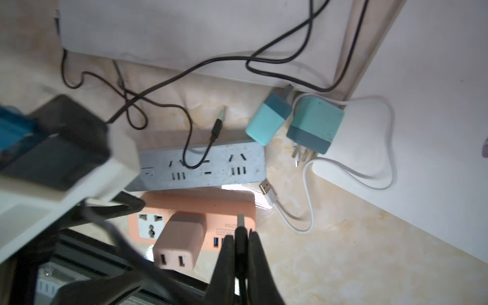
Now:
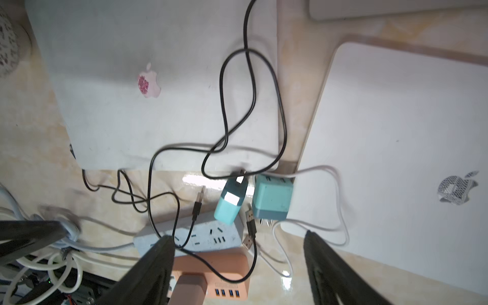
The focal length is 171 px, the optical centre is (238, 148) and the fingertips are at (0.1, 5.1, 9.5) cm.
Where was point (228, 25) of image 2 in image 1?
out of view
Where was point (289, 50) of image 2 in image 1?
out of view
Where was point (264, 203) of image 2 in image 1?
[311, 124]
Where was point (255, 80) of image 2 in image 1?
out of view
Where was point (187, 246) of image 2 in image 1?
[194, 175]
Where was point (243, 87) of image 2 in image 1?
out of view
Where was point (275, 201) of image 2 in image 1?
[322, 125]
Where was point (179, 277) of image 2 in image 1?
[172, 216]
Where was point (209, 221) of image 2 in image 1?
[232, 144]
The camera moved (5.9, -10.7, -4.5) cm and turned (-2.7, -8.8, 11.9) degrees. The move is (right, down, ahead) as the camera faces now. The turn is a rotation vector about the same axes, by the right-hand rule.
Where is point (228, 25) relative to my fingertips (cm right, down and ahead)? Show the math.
Same point in image 1: out of view, so can't triangulate
Depth ≈ 17.4 cm
Right of the camera ≈ -1.0 cm
Down from the camera ≈ -11.7 cm
From the fingertips = (right, down, depth) − fingertips = (-1.0, -11.7, 17.4) − (0.1, 5.1, 9.5) = (-1.1, -16.8, 7.9) cm
Between the fingers? no
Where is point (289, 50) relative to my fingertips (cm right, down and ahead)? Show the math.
Same point in image 1: out of view, so can't triangulate
Depth ≈ 17.9 cm
Right of the camera ≈ 5.3 cm
Down from the camera ≈ -9.6 cm
From the fingertips = (right, down, depth) − fingertips = (5.3, -9.6, 17.9) − (0.1, 5.1, 9.5) = (5.2, -14.7, 8.4) cm
Between the fingers? no
